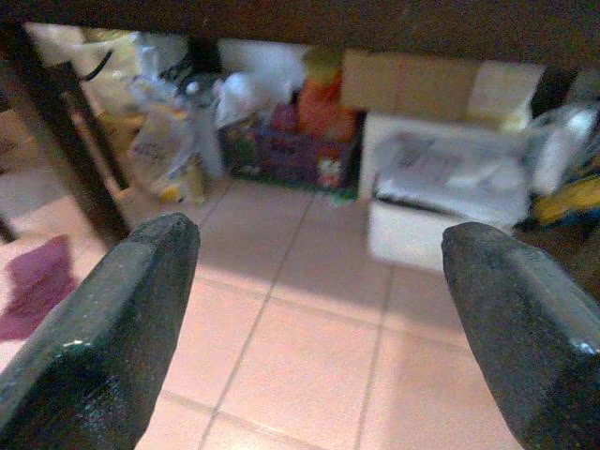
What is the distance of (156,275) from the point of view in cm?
7.2

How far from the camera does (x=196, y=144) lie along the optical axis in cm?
110.7

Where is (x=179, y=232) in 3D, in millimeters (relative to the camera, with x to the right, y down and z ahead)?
(-28, 3, 88)

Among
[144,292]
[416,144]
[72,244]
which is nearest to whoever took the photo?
[144,292]

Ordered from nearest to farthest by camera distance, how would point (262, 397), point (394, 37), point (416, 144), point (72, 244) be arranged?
1. point (394, 37)
2. point (262, 397)
3. point (416, 144)
4. point (72, 244)

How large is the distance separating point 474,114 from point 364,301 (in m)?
0.527

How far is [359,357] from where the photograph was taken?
81.9 centimetres

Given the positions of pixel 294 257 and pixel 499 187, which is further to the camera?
pixel 294 257

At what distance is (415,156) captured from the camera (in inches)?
34.31

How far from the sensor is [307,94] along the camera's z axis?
1.035 m

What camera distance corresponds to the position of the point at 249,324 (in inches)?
34.74

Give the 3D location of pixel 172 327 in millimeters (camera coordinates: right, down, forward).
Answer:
(-28, 24, 82)

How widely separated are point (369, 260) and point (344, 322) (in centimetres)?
19.3

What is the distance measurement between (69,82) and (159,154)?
0.274 metres

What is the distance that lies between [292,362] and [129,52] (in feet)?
3.125

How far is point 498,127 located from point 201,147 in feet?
2.647

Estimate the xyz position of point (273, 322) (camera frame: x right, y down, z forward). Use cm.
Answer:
(-6.4, 24.2, 88.4)

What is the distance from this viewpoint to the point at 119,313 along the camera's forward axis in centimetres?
6.0

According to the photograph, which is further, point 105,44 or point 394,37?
point 105,44

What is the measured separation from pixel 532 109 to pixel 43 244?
4.491 feet

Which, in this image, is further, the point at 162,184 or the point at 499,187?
the point at 162,184

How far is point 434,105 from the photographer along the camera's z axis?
0.909 m

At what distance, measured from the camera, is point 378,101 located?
939 millimetres
